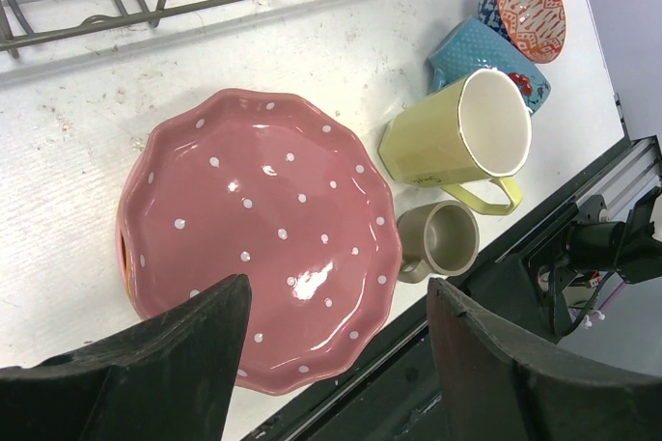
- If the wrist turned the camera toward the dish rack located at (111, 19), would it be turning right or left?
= left
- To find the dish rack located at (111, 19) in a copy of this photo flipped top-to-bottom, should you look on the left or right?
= left
